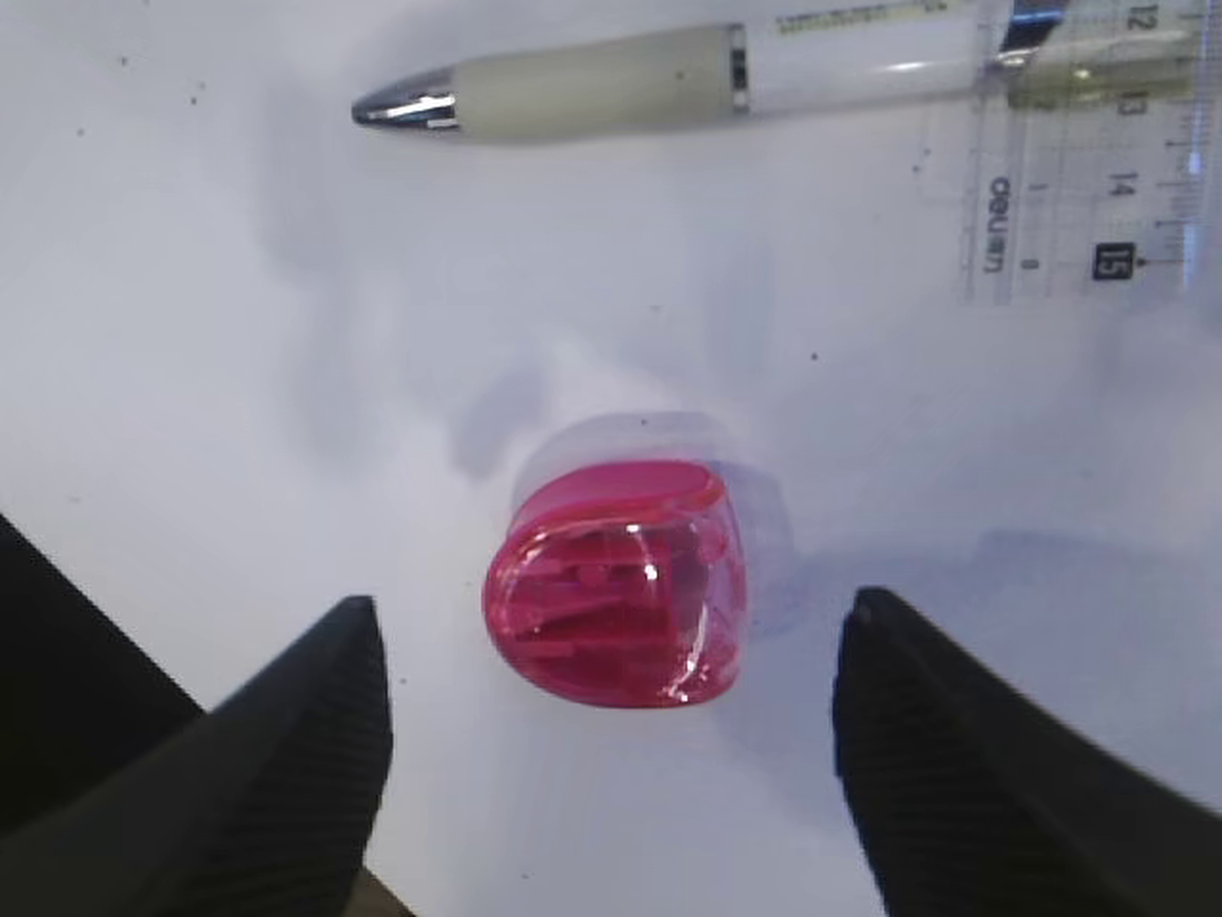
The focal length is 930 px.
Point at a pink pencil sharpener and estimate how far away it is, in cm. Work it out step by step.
Position in the image: (623, 581)
Endpoints: (485, 583), (747, 583)
Size in the image = 747 - 485 = 262 px
Real size ~ 4.1 cm
Depth = focal length * real size / size in the image = 930 * 4.1 / 262 = 14.6 cm
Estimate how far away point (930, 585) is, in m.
0.155
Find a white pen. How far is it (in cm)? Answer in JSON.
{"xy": [671, 77], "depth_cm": 12.7}
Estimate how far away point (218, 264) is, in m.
0.152
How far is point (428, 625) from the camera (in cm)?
16.9
